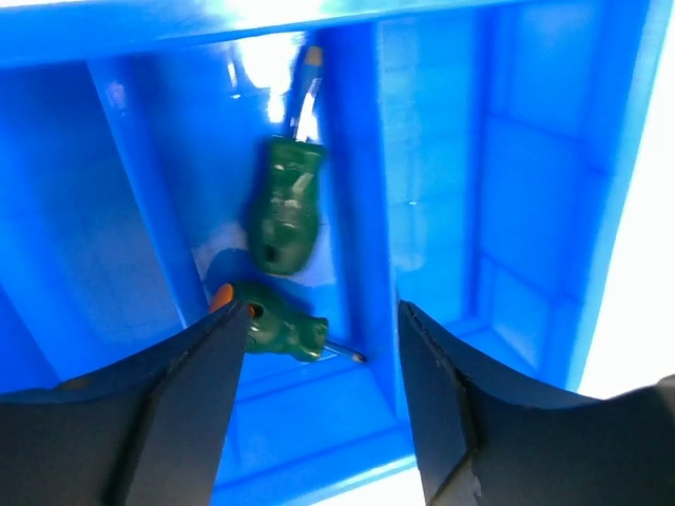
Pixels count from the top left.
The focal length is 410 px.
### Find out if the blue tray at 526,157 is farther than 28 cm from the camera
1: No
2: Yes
1

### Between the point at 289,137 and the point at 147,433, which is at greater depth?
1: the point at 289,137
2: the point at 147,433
1

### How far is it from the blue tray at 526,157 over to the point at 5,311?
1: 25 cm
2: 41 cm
1

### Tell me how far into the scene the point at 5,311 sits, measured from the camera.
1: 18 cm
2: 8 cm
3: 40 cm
1

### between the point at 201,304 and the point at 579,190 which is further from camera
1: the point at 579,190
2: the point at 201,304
2

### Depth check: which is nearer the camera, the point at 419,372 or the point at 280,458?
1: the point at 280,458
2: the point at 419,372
2

